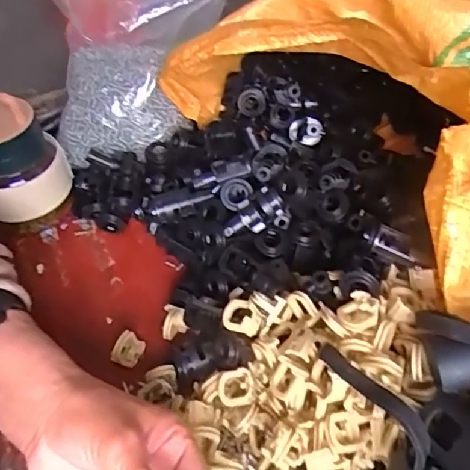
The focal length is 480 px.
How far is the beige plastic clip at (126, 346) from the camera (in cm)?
36.2
